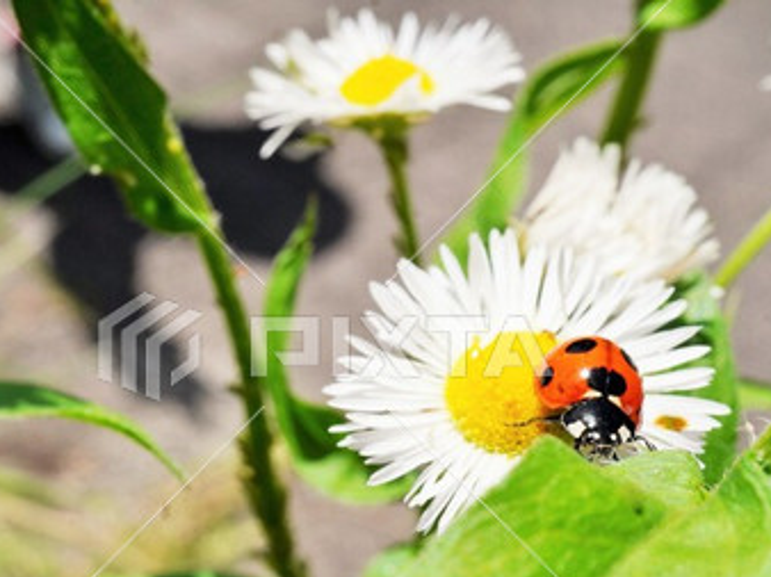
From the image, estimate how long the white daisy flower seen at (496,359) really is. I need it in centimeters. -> Estimated 2.2 cm.
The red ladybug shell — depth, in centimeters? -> Estimated at 11.3 cm.
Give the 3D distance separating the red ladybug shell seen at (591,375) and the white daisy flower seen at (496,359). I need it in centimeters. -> About 1.0 cm, straight-line.
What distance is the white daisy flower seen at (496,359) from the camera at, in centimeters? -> I'd say 12.2 cm.
